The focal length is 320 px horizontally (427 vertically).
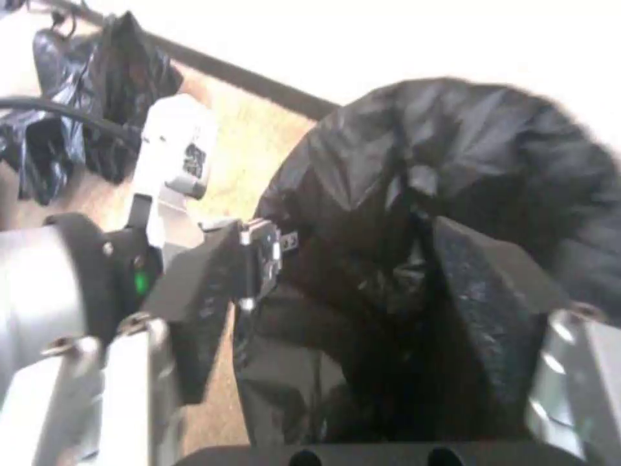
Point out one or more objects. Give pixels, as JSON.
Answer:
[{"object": "trash bag", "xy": [453, 148]}]

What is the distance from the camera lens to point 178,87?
0.783 meters

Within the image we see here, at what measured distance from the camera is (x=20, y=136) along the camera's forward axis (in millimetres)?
664
